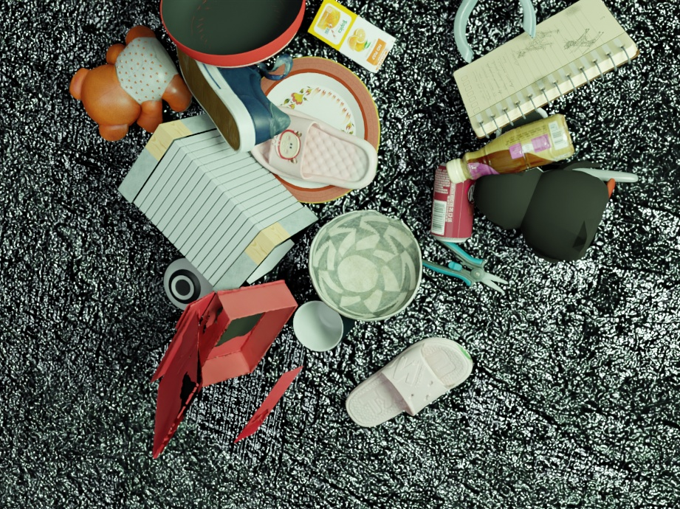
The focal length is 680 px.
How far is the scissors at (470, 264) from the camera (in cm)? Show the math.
Edge pixels: (426, 261), (501, 293)
True size across the view ~ 12.9 cm
Apparent size = sqrt((501 - 426)**2 + (293 - 261)**2) = 82 px
Distance from the camera = focal length * true size / apparent size = 680 * 12.9 / 82 = 107.0 cm
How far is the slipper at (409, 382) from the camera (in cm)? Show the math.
Edge pixels: (353, 421), (462, 346)
True size across the view ~ 21.9 cm
Apparent size = sqrt((462 - 353)**2 + (421 - 346)**2) = 132 px
Distance from the camera = focal length * true size / apparent size = 680 * 21.9 / 132 = 112.8 cm
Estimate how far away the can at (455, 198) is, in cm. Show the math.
Edge pixels: (445, 165), (440, 240)
True size across the view ~ 11.6 cm
Apparent size = sqrt((445 - 440)**2 + (240 - 165)**2) = 75 px
Distance from the camera = focal length * true size / apparent size = 680 * 11.6 / 75 = 105.2 cm
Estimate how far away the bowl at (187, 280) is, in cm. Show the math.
Edge pixels: (171, 262), (195, 300)
True size across the view ~ 7.9 cm
Apparent size = sqrt((195 - 171)**2 + (300 - 262)**2) = 45 px
Distance from the camera = focal length * true size / apparent size = 680 * 7.9 / 45 = 119.4 cm
